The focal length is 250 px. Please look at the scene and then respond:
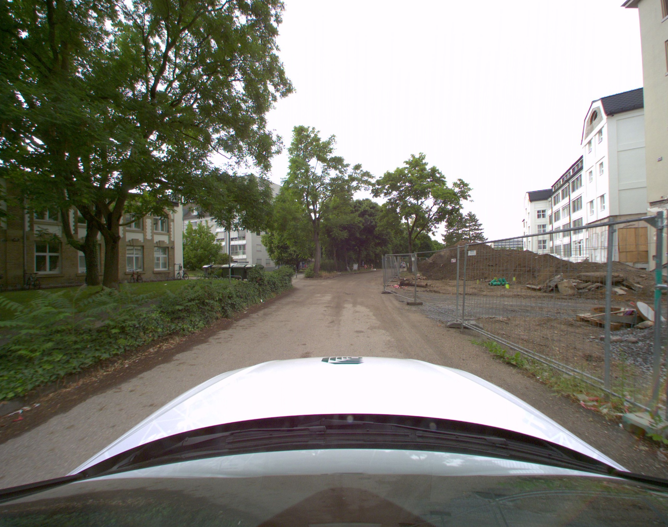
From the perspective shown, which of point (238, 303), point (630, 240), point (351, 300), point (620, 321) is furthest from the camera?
point (630, 240)

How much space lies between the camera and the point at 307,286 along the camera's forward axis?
53.3 feet

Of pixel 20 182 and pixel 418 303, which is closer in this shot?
pixel 20 182

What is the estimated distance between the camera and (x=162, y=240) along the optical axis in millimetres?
23878

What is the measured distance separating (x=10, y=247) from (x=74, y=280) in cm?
372

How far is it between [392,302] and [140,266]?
955 inches

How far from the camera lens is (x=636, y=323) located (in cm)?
491

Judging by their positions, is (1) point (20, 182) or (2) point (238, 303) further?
(2) point (238, 303)

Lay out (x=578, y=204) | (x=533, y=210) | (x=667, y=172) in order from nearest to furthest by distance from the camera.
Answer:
(x=667, y=172), (x=578, y=204), (x=533, y=210)

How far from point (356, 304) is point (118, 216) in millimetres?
10626

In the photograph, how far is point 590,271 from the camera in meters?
13.1

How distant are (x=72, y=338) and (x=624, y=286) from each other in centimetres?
1680

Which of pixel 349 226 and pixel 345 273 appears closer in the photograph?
pixel 349 226

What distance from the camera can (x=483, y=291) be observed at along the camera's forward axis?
1242 centimetres

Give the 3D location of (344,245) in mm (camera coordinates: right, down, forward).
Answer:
(773, -2304, 35235)

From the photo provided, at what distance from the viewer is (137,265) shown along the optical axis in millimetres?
22764

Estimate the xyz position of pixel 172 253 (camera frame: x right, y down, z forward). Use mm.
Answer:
(-16435, -838, 24655)

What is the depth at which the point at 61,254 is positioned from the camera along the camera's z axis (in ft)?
60.1

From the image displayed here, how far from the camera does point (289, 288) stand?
48.2 ft

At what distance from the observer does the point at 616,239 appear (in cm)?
2757

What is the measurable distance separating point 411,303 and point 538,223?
76.5 meters

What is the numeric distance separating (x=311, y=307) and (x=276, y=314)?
1440 millimetres

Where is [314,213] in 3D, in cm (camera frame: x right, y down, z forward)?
(-236, -464, 2427)
